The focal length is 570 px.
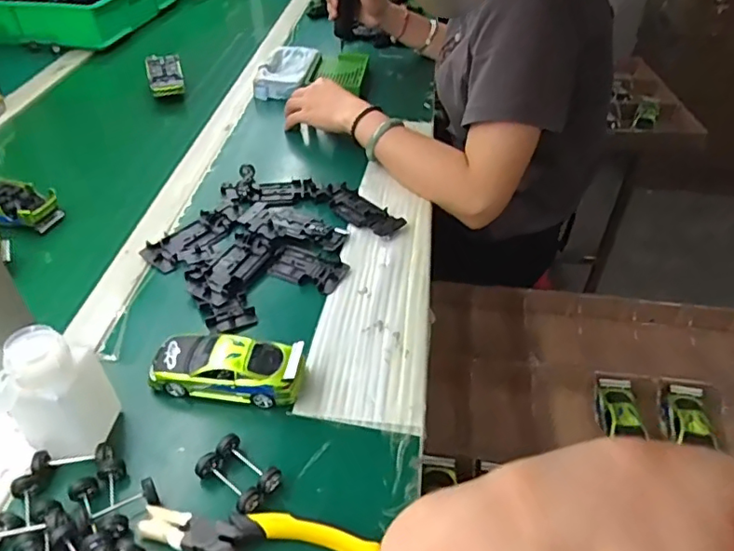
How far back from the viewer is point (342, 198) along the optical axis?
2.275 feet

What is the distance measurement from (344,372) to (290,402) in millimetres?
56

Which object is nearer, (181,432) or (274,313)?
(181,432)

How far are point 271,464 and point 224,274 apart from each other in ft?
0.713

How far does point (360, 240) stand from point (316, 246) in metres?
0.052

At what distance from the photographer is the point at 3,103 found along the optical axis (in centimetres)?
84.5

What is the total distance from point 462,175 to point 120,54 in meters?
0.740

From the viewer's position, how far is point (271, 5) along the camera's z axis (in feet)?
5.756

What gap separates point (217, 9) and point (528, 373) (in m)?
1.143

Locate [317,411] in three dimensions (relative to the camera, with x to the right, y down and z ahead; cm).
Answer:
(-4.2, 11.5, 48.0)

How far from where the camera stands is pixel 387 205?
0.687 meters

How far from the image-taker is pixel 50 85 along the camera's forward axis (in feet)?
3.053

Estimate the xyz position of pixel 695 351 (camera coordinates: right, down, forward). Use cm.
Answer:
(46.7, 10.8, 80.9)

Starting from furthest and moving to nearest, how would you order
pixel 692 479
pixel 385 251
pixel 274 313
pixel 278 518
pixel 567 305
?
pixel 567 305 → pixel 385 251 → pixel 274 313 → pixel 278 518 → pixel 692 479

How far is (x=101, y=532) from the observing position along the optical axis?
38.7 centimetres

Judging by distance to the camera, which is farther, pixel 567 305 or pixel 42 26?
pixel 42 26

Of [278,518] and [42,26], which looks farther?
[42,26]

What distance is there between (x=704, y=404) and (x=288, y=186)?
0.599 m

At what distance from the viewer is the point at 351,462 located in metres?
0.449

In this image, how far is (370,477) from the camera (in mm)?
440

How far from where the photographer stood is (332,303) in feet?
1.878

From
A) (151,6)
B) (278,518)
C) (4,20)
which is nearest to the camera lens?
(278,518)

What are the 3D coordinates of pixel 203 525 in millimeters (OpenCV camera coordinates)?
(-113, 173, 394)
